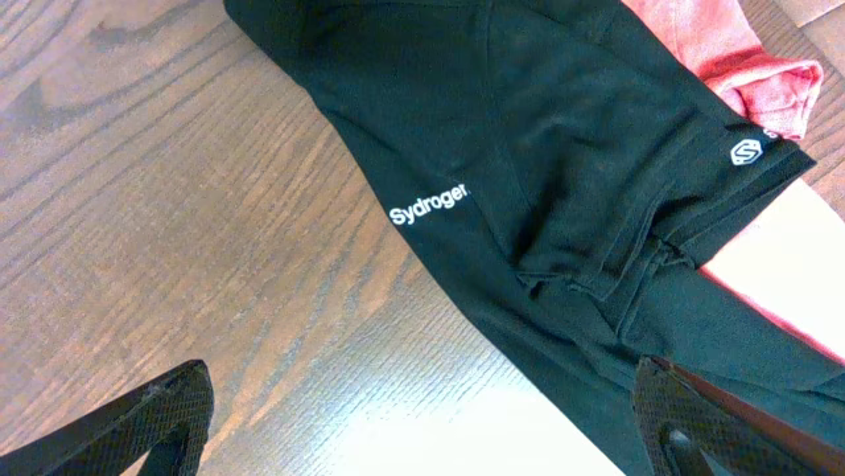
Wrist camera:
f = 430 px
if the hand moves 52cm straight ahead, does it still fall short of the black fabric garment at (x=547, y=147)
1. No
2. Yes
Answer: 1
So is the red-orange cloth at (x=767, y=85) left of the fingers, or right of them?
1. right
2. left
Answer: 1
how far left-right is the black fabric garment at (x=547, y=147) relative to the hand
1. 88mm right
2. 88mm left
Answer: 1
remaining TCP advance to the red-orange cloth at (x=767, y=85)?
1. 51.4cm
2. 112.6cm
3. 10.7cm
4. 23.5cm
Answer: 4
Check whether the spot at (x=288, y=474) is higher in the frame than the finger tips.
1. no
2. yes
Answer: 1
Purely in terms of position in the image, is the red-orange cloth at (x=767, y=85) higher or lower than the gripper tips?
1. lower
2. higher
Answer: 2
